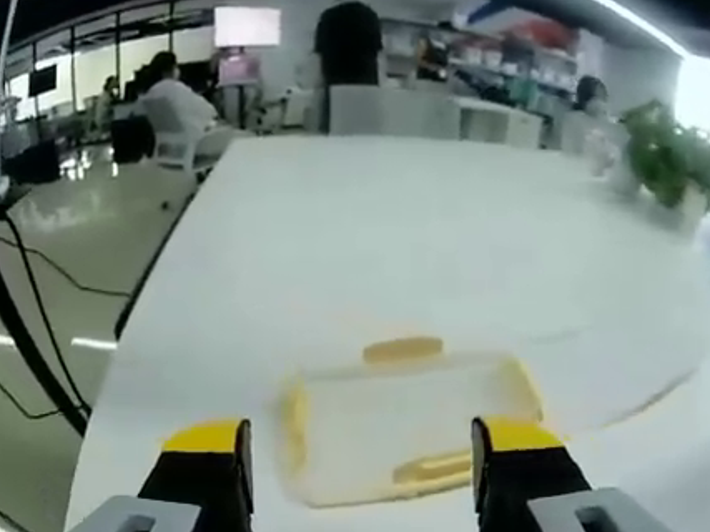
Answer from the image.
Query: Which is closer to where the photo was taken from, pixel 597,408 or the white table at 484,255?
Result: pixel 597,408
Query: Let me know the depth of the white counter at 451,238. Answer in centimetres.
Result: about 45.9cm
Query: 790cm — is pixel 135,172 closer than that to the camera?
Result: yes
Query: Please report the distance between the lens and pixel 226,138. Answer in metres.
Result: about 2.087m
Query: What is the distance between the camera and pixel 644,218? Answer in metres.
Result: about 0.616m
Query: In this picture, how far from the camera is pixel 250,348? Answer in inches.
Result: about 10.9in
